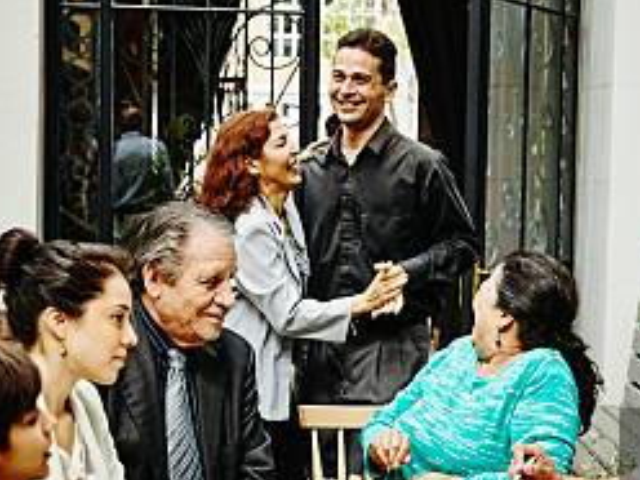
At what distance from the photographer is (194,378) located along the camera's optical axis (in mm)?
3451

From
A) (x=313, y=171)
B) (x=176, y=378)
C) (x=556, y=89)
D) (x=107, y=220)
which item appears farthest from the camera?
(x=556, y=89)

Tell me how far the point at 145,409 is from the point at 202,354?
0.78 ft

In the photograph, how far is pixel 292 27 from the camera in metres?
6.02

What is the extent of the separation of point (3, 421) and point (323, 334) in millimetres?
2069

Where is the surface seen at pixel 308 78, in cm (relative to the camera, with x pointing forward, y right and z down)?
(581, -4, -59)

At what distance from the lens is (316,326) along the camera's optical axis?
14.1 feet

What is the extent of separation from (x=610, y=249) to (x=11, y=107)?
262 centimetres

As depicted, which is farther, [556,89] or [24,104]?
[556,89]

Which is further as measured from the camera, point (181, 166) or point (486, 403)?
point (181, 166)

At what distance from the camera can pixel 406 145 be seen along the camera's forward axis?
4522 millimetres

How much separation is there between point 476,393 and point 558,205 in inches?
165

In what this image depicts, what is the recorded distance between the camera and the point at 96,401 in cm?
304

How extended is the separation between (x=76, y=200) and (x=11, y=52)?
2.07 feet

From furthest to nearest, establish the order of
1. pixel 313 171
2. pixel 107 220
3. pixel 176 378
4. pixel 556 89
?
pixel 556 89 > pixel 107 220 > pixel 313 171 > pixel 176 378

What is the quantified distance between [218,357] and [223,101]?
2.48 m

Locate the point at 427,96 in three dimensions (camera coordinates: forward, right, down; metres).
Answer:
(6.53, 0.45, -0.60)

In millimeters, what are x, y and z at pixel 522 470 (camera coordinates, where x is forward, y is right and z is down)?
(3054, 399, 457)

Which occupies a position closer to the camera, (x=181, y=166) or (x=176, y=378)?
(x=176, y=378)

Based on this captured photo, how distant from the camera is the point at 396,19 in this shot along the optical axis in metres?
13.7

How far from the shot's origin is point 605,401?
7228 millimetres

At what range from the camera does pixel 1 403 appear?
2283mm

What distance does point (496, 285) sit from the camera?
3.46 meters
